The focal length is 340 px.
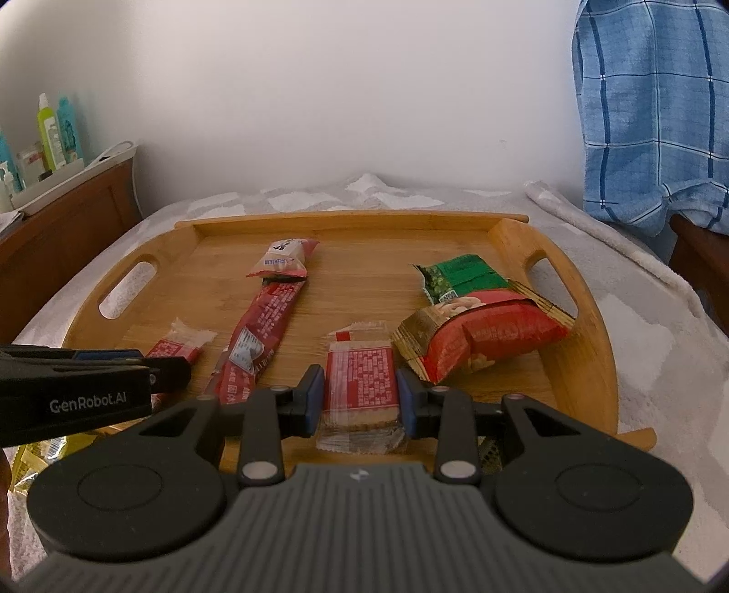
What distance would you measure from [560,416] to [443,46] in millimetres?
518

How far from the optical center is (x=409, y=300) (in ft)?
0.759

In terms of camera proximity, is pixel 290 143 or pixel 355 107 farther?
pixel 290 143

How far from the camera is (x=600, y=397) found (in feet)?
0.426

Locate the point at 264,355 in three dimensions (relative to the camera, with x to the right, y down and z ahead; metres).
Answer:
(-0.054, 0.037, 0.185)

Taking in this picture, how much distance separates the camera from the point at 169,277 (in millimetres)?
278

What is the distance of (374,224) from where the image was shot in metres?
0.316

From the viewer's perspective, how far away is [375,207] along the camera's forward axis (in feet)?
1.304

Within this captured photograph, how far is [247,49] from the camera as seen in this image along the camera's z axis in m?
0.434

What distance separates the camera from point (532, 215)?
389mm

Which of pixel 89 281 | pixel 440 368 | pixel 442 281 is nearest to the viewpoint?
pixel 440 368

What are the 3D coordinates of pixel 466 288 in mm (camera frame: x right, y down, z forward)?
(68, -1, 210)

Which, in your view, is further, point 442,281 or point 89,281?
point 89,281

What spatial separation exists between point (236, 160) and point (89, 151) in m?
0.415

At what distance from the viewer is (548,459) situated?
2.15 inches

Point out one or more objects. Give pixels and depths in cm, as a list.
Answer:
- green packet (459, 276): 21.7 cm
- red nut bag (483, 333): 15.4 cm

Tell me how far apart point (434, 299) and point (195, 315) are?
0.171 metres

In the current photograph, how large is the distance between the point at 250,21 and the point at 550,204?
21.30 inches
